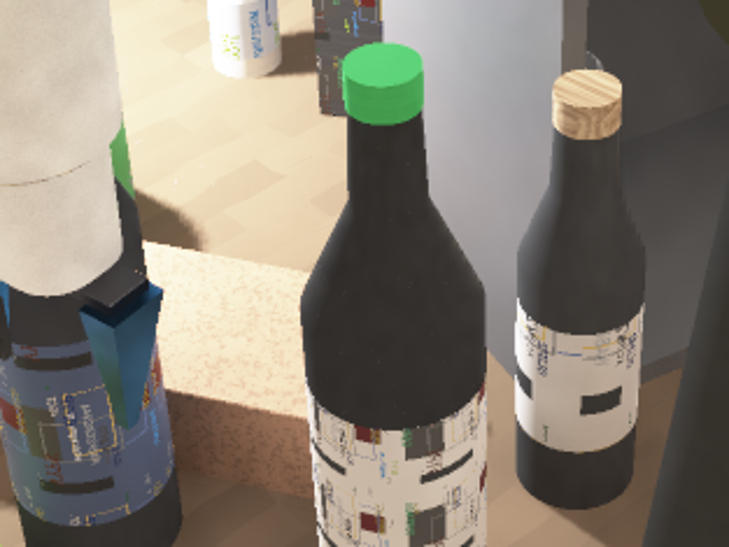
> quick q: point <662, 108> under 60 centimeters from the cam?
nope
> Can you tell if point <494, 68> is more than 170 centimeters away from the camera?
nope
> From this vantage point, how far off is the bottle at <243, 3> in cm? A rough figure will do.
118
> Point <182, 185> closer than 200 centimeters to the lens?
yep
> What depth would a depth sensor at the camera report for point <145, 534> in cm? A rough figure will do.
88
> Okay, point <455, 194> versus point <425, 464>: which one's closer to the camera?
point <425, 464>
